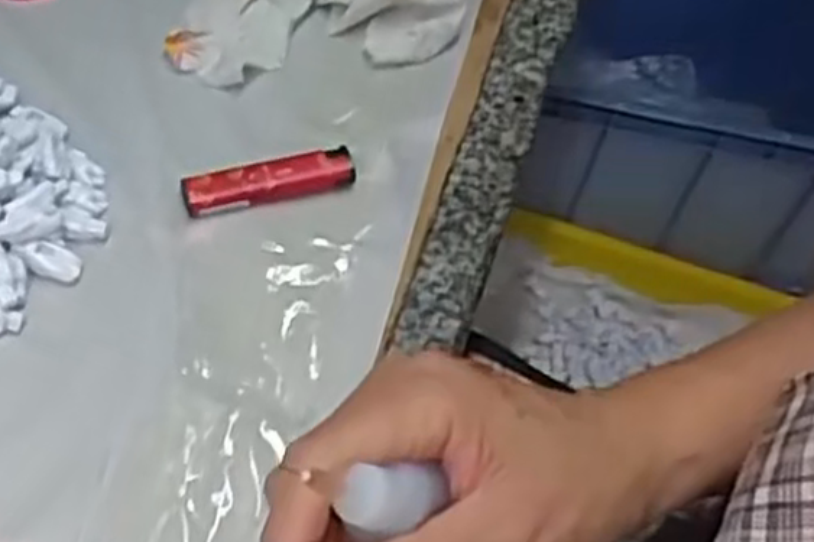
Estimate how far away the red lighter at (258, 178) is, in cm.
43.5
